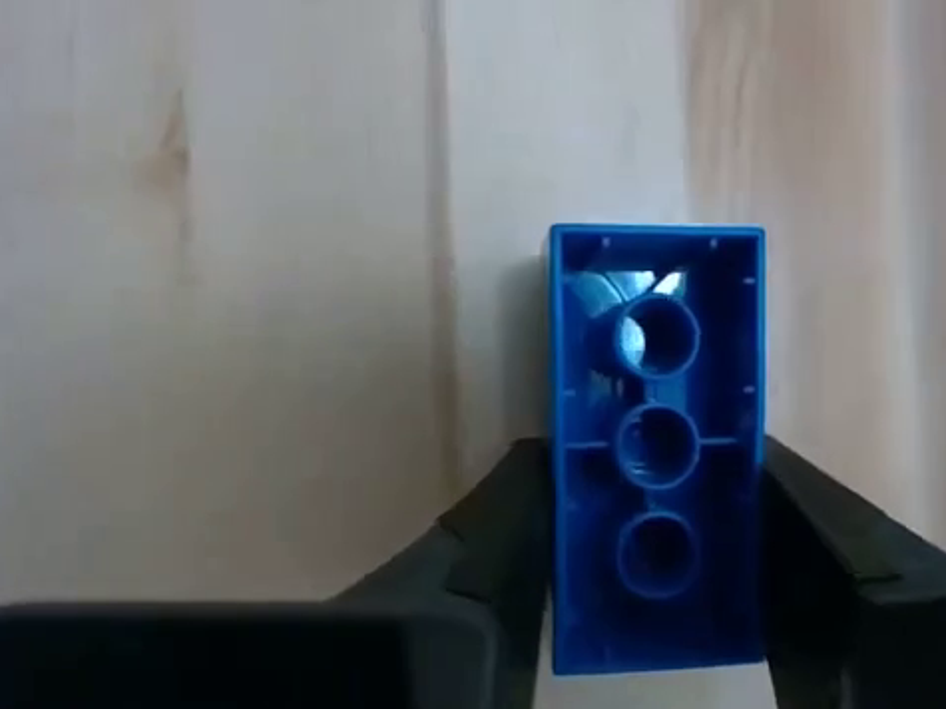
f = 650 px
approx. length of the blue block:
6.1 centimetres.
the blue block width:
3.0 centimetres.
